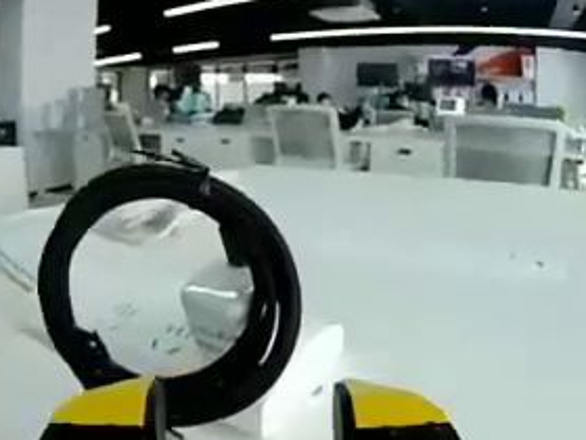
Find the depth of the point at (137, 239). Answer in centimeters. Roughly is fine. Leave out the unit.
49

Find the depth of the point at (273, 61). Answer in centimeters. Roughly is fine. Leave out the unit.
489

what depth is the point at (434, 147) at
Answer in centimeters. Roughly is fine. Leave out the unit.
224

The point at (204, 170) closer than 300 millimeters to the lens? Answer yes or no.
yes

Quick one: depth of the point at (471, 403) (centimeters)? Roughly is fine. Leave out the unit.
21

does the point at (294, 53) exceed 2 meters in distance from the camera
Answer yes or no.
yes

